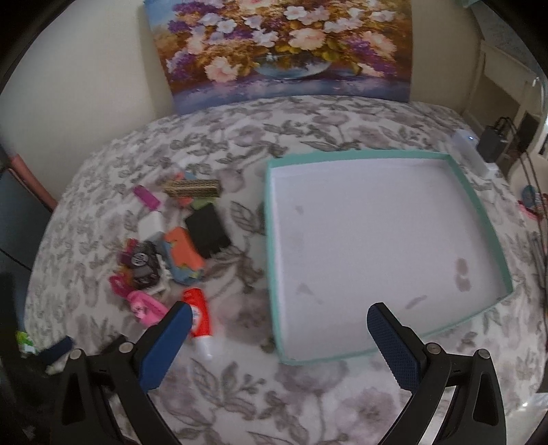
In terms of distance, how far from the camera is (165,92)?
1.448 ft

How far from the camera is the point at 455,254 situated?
0.191 metres

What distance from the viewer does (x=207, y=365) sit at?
18.1cm

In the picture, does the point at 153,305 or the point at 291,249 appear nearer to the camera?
the point at 153,305

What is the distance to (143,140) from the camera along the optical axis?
0.431 metres

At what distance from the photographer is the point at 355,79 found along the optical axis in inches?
13.63

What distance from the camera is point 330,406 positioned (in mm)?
148

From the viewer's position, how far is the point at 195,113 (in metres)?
0.436

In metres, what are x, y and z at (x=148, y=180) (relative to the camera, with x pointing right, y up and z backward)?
(-0.243, 0.115, -0.331)

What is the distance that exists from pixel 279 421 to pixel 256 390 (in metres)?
0.042

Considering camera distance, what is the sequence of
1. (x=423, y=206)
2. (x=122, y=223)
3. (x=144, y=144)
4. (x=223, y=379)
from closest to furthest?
(x=223, y=379), (x=423, y=206), (x=122, y=223), (x=144, y=144)

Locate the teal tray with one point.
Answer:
(274, 246)

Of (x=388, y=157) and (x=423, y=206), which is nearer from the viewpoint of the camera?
(x=423, y=206)

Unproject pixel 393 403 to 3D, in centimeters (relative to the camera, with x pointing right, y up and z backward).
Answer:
(11.2, -15.8, -13.6)

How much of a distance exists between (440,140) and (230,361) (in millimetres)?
498

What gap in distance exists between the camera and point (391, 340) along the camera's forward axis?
76 millimetres

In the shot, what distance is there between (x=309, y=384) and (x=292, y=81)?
537 mm

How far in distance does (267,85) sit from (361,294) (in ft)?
1.529
